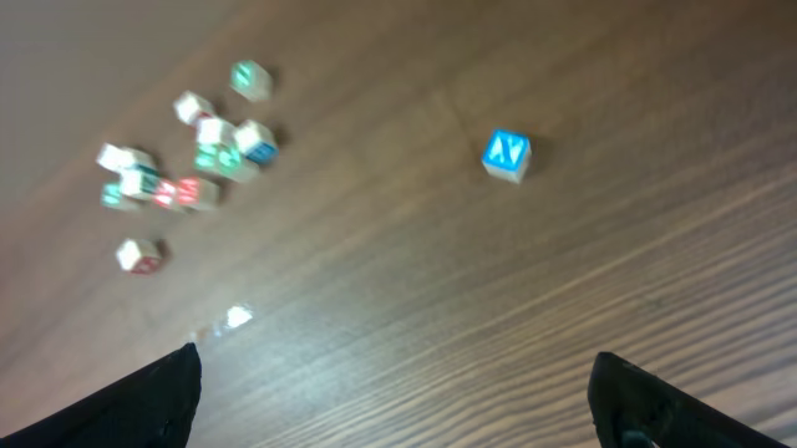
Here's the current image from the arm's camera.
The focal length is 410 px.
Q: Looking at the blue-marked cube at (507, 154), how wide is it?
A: 3.5 cm.
